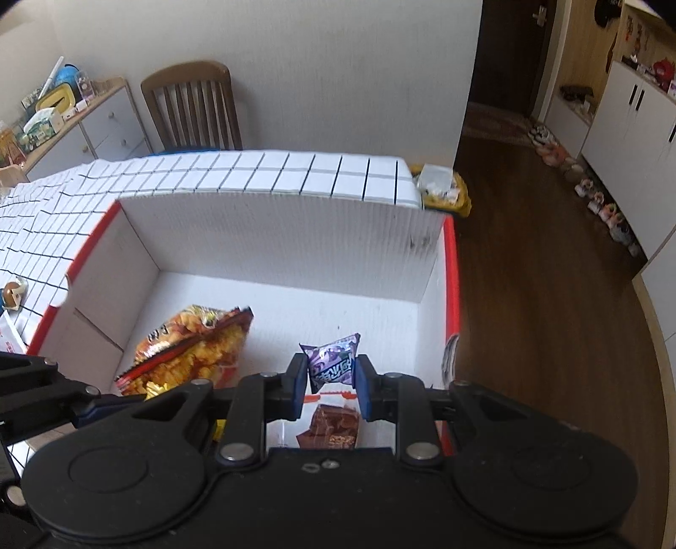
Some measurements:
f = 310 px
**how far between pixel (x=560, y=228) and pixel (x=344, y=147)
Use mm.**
1234

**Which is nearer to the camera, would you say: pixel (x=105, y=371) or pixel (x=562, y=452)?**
pixel (x=562, y=452)

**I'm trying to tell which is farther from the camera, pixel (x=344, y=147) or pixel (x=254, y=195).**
pixel (x=344, y=147)

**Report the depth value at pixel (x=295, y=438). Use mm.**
185

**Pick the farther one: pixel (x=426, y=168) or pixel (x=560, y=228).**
pixel (x=560, y=228)

